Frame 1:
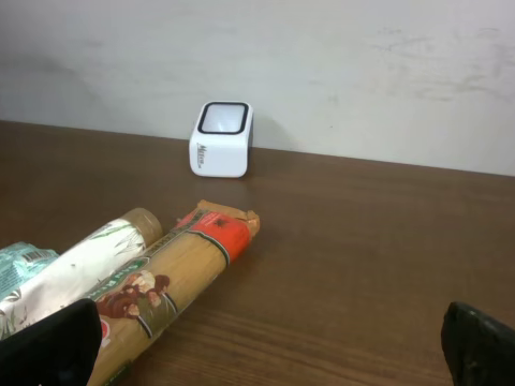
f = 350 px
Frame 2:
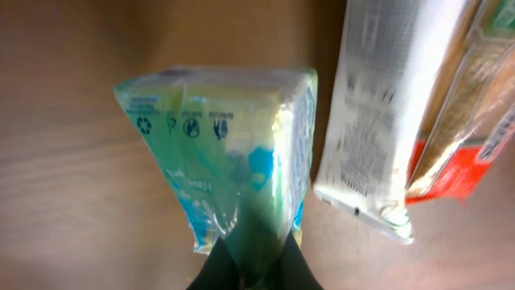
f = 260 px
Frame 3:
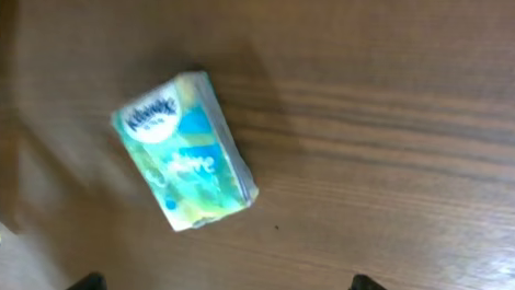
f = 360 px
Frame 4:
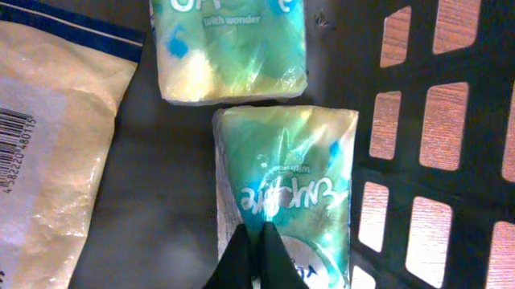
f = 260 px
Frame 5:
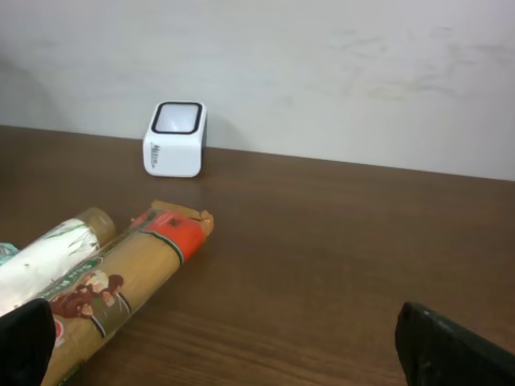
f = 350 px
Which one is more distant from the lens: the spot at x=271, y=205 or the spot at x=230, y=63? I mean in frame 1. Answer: spot at x=230, y=63
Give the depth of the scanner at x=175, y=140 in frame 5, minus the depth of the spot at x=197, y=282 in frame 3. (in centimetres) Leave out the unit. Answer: 30.3
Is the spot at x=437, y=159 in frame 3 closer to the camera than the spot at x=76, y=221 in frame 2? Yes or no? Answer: Yes
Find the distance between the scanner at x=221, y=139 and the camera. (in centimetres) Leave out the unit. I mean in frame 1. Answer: 55.9
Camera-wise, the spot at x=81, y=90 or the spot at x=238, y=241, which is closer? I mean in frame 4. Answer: spot at x=238, y=241
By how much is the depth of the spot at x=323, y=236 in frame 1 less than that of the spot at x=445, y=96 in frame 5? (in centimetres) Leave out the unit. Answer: 15.3
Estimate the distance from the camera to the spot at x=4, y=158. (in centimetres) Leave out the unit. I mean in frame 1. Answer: 65.3
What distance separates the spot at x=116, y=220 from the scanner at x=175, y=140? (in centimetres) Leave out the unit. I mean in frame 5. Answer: 16.6
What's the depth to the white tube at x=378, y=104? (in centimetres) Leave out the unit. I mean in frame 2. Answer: 12.5
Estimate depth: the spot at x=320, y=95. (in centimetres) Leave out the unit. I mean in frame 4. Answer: 15.3
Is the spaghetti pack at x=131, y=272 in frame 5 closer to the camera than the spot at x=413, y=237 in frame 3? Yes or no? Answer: No
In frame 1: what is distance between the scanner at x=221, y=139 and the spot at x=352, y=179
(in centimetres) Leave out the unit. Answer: 22.3
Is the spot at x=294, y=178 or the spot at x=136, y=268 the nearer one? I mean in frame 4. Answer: spot at x=294, y=178
